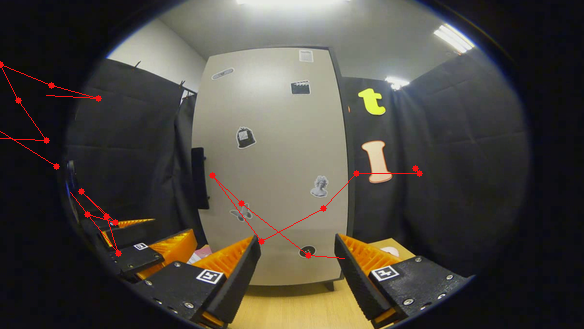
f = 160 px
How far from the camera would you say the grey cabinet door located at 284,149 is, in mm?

316 millimetres.

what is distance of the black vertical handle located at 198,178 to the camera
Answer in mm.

292 millimetres.

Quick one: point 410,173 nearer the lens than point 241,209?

Nope.

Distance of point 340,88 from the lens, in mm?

334 millimetres.

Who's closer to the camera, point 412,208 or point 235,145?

Point 235,145.

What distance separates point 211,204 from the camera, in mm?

299 millimetres.

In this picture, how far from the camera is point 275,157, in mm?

314 millimetres.

